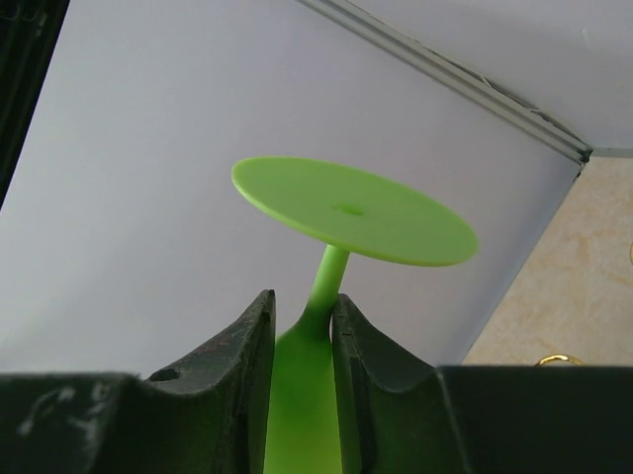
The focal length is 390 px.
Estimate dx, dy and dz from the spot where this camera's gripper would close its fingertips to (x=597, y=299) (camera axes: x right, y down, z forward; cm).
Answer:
(41.7, 6.7, 41.3)

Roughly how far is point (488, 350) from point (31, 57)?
2840 mm

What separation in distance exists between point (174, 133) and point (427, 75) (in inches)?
18.44

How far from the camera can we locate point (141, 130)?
2.255ft

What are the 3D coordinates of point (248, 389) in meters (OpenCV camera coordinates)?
(-0.015, 0.034, 0.088)

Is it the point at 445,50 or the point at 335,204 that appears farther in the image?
the point at 445,50

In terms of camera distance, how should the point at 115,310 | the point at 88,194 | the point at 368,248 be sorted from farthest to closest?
the point at 115,310, the point at 88,194, the point at 368,248

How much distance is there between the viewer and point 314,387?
133mm

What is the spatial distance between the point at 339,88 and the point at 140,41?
0.349m

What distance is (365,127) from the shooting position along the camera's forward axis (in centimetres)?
71.8

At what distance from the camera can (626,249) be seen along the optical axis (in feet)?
1.820

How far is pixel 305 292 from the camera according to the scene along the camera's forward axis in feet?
2.579

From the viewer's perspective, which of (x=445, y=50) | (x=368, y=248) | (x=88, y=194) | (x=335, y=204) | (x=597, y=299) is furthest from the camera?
(x=88, y=194)

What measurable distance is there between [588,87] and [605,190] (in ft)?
0.602

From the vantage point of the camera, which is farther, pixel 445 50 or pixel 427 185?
pixel 427 185

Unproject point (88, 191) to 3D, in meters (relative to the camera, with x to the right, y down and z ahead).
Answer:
(-0.420, -0.091, 0.708)

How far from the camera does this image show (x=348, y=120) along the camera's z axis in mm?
713

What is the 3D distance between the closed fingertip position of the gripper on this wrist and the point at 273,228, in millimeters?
606

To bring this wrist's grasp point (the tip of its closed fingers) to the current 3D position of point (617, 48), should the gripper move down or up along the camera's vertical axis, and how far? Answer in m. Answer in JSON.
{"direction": "up", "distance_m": 0.240}

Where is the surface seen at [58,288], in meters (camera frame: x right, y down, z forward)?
(-0.507, 0.096, 0.755)

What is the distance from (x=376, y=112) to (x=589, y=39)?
338 mm

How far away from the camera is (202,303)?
2.563ft

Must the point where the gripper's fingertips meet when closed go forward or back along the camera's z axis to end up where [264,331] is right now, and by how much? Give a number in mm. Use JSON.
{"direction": "back", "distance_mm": 34}

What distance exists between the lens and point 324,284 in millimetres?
135

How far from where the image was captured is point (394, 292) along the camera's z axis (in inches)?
32.02

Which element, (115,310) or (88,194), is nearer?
(88,194)

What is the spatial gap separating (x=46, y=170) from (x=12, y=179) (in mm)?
67
